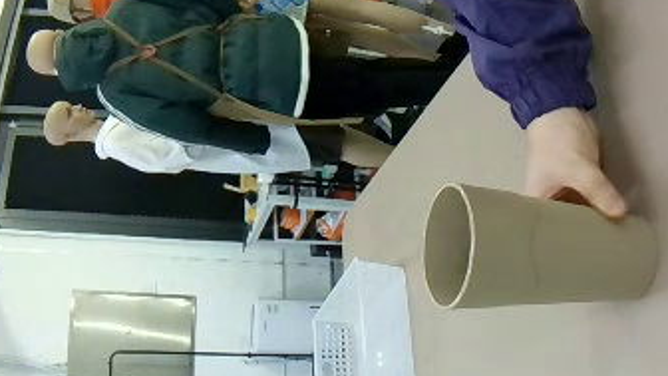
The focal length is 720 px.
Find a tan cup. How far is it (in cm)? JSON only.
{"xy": [501, 247], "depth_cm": 45.4}
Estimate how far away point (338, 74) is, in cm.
223.7
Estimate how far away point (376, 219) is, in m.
1.154
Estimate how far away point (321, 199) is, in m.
3.324
